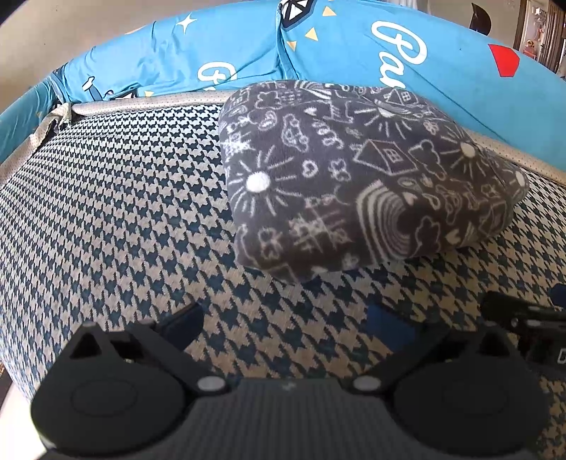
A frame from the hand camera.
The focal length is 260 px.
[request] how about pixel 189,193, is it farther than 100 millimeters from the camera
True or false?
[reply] true
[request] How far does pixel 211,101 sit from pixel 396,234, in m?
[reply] approximately 0.368 meters
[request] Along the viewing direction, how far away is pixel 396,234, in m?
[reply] approximately 0.152 meters
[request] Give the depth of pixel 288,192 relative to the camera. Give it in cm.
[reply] approximately 16.6 centimeters
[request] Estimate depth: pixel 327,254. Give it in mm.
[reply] approximately 142 millimeters
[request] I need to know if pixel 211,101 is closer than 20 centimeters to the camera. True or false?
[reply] false
